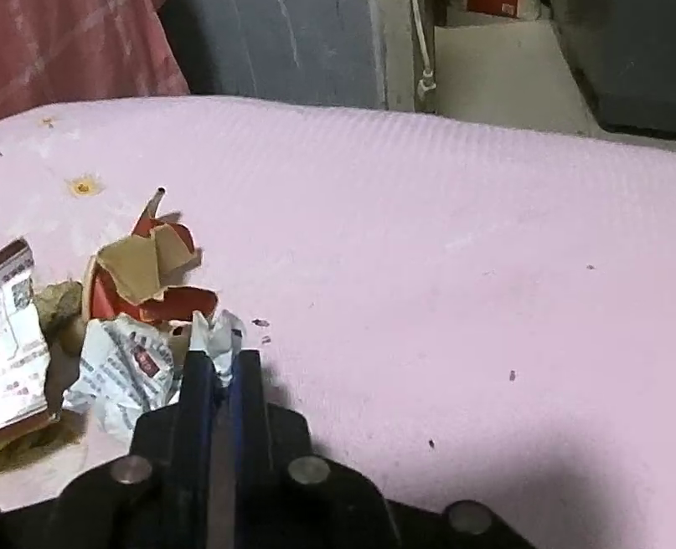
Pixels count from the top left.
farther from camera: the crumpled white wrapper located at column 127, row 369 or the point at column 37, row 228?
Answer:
The point at column 37, row 228
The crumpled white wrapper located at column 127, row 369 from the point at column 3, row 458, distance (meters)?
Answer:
0.053 m
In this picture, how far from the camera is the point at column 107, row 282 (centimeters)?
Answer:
13.5 cm
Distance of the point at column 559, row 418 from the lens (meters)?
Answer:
0.121 m
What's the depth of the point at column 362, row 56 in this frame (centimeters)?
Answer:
55.2 cm
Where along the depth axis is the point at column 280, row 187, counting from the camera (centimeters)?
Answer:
18.4 cm
